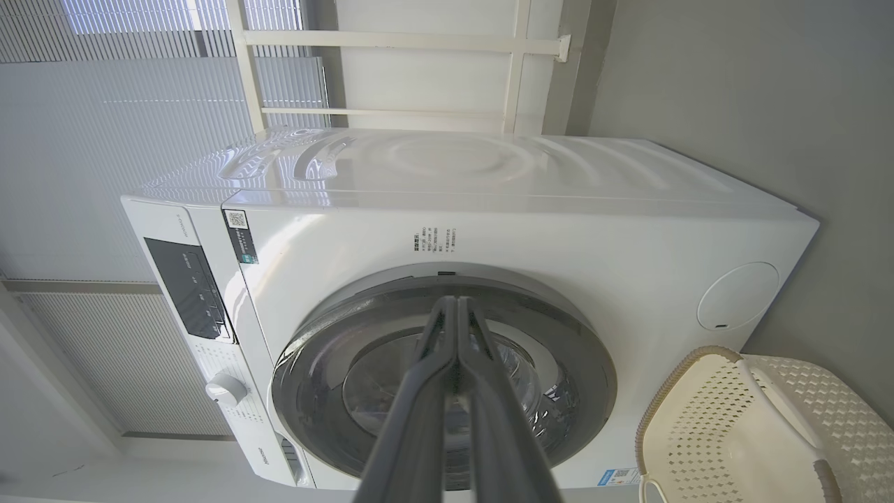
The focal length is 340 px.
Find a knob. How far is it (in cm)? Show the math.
Pixel: (225, 388)
Edges: (213, 378), (238, 402)
Apparent size = √((238 - 213)² + (402 - 378)²) = 35 px
Real size ≈ 4.9 cm
Distance from the camera = focal length · real size / apparent size = 340 · 4.9 / 35 = 47.6 cm
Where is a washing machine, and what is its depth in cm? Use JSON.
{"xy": [622, 253], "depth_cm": 37.3}
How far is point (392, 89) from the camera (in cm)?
102.5
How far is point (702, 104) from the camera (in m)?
0.571
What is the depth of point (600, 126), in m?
0.892
